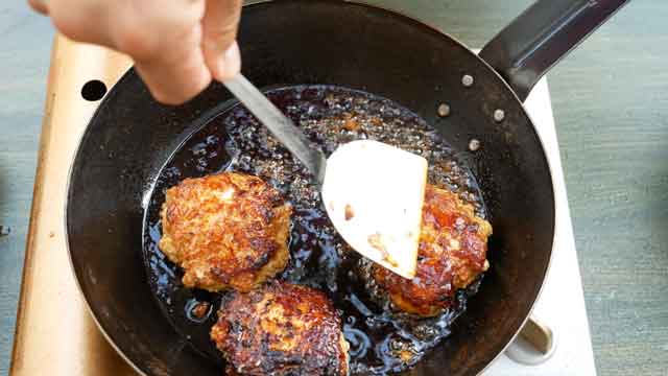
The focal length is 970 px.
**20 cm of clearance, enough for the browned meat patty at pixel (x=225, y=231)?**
yep

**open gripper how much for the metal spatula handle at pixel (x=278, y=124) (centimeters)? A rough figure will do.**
1

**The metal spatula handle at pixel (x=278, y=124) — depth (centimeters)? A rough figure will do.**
50

